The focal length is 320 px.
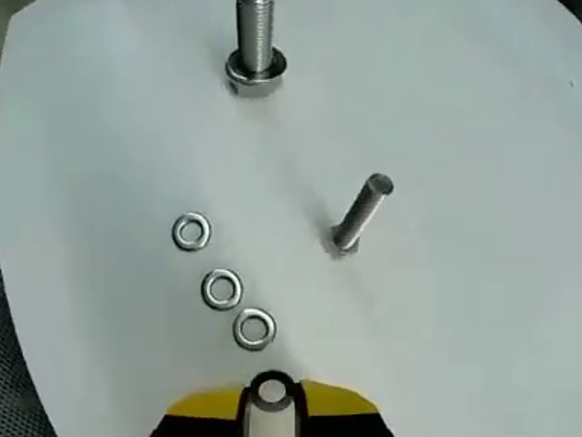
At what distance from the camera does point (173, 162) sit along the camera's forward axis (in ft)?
0.546

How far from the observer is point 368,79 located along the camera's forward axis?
0.203 metres

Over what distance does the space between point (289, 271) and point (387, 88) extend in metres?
0.144

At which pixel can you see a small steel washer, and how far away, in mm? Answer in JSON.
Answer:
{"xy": [272, 392], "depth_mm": 123}

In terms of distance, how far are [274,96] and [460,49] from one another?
19.7 cm

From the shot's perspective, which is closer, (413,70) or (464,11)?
(413,70)

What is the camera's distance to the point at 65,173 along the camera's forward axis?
0.524 feet

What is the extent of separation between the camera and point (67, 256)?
0.141 metres

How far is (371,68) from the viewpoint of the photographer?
208mm

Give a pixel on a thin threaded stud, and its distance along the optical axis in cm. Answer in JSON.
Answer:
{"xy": [360, 212], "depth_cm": 11.5}

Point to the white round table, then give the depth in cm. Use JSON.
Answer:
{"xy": [481, 108], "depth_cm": 20.8}

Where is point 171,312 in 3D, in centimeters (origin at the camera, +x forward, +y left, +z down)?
(13.6, 5.5, 4.3)

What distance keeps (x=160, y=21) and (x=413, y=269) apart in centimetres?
26.8

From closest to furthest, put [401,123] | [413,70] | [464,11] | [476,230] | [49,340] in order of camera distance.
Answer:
[49,340]
[476,230]
[401,123]
[413,70]
[464,11]

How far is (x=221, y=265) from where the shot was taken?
0.482ft

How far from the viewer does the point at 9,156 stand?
0.163 metres

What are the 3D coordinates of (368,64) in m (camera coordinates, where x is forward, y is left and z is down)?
(0.210, -0.058, -0.113)

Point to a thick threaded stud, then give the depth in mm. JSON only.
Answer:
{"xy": [254, 29], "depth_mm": 147}

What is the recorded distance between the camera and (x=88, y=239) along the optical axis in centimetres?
14.6

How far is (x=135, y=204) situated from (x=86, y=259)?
0.040 metres
